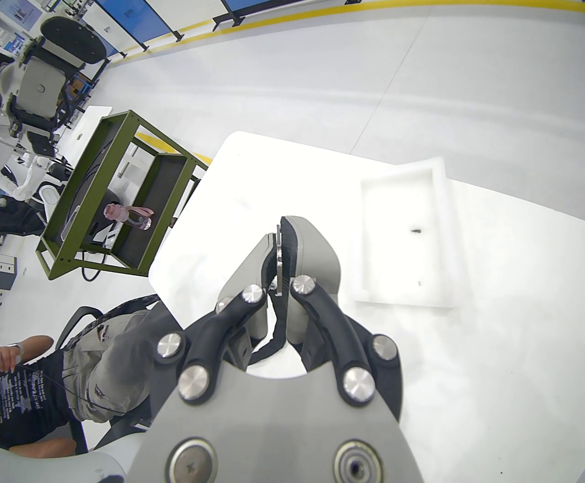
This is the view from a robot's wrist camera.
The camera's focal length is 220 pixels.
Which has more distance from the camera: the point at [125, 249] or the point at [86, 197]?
The point at [125, 249] lies farther out.
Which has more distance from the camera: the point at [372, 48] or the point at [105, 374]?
The point at [372, 48] lies farther out.
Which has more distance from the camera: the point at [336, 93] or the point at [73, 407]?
The point at [336, 93] lies farther out.
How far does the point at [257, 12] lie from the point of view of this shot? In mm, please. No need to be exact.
Roughly 2209 millimetres from the viewpoint.
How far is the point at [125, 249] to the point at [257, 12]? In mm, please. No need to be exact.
About 2740 millimetres apart.
